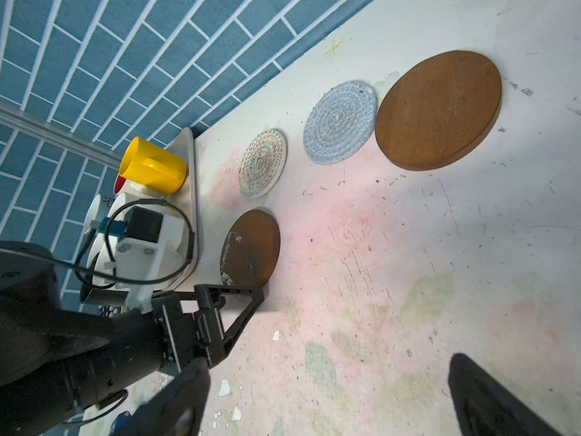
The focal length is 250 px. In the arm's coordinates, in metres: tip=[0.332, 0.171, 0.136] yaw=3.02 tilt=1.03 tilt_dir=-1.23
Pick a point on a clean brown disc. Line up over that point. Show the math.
Clean brown disc: pixel (440, 106)
Where the gripper would land: (420, 355)
Offset right in the image ≈ 0.051 m
Offset up in the image ≈ 0.194 m
Image right, in the arm's axes = (cos(yaw), sin(yaw)) = (cos(3.02), sin(3.02)) = (-0.993, 0.121)
Image up, in the arm's axes = (-sin(yaw), cos(yaw)) = (-0.121, -0.993)
Move = offset right * image right + offset up * image up = 0.051 * (-0.993, 0.121) + 0.194 * (-0.121, -0.993) = (-0.074, -0.186) m
New position = tip + move = (0.332, 0.171) + (-0.074, -0.186) = (0.258, -0.015) m
Length of the move = sqrt((-0.074)^2 + (-0.186)^2) = 0.200 m
Lined up before the move (within 0.02 m)? 0.200 >= 0.02, so no
